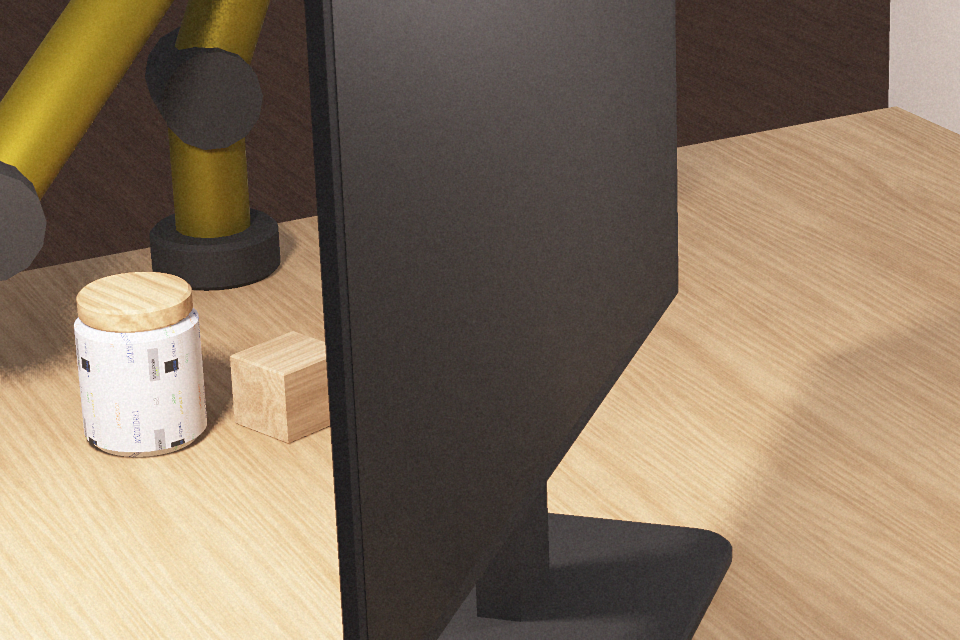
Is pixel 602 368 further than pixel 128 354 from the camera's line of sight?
No

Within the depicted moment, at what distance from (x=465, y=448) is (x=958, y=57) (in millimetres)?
1049

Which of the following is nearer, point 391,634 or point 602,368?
point 391,634

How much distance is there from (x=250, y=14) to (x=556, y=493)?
48.6 centimetres

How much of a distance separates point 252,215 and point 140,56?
3.63 meters

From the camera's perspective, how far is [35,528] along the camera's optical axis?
1.68 metres

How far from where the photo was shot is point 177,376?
1.76 meters

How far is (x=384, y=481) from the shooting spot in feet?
4.12

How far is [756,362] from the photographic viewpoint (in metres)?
1.88

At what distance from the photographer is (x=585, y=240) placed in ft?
5.08

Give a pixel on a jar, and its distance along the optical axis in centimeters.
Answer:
(140, 364), 174.2 centimeters

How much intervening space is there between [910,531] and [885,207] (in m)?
0.57

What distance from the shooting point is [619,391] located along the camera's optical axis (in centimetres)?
184.1

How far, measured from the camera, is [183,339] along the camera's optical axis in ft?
5.75

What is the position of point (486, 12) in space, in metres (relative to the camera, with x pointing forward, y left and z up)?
(1.346, -0.003, 0.147)

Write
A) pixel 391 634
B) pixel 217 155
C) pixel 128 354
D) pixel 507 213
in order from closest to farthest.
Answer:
pixel 391 634 < pixel 507 213 < pixel 128 354 < pixel 217 155

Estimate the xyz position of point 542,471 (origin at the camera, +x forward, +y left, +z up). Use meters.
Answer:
(1.505, -0.033, -0.081)

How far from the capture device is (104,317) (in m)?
1.74
